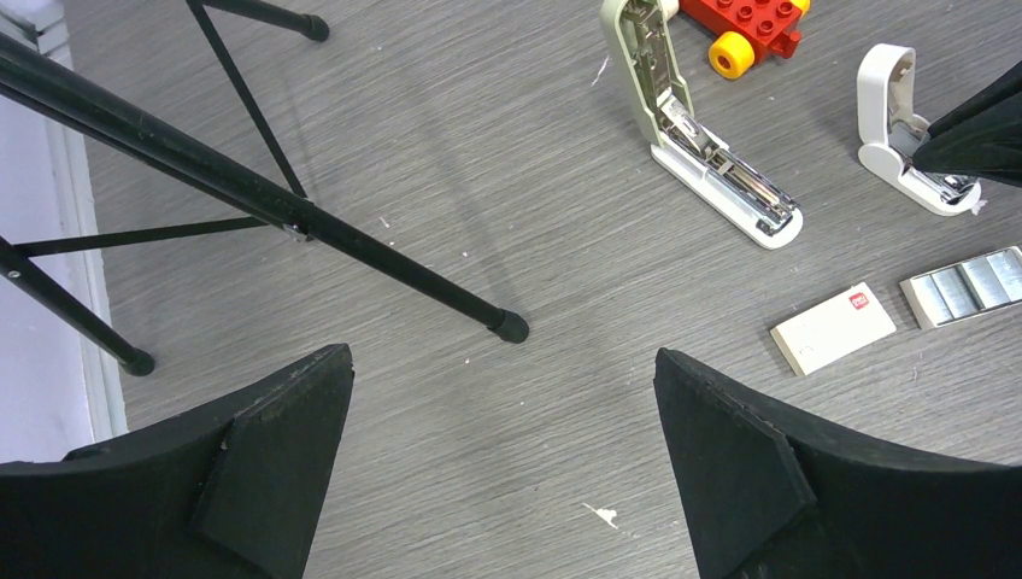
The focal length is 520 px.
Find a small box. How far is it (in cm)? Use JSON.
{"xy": [839, 326], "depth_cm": 28.7}
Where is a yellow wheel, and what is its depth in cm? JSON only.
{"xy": [733, 57], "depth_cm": 32.3}
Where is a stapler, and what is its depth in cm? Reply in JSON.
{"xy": [892, 127], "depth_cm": 29.4}
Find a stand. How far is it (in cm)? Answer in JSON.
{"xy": [40, 85], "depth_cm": 15.9}
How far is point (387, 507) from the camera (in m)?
0.338
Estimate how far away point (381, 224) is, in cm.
37.8
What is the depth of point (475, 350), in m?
0.345
